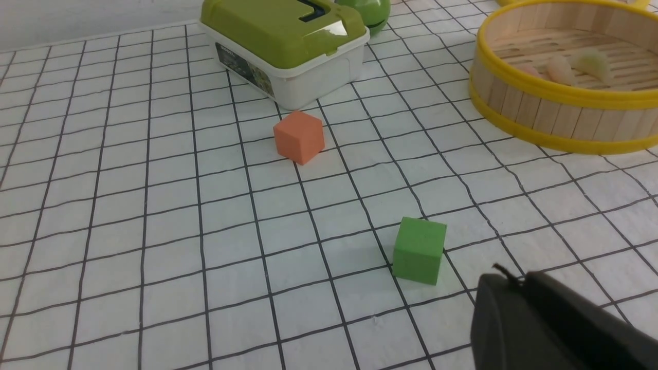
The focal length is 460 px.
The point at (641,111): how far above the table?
About 1.9in.
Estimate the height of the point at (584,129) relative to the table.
About 1.1in.
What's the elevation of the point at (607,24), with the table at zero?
About 1.9in.
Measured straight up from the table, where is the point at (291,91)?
About 1.2in.
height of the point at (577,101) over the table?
About 2.2in.
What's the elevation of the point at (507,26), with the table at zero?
About 1.7in.
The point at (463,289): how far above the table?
About 0.0in.
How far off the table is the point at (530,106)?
About 1.5in.
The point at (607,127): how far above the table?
About 1.2in.
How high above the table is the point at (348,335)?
About 0.0in.
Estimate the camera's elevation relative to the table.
About 11.9in.
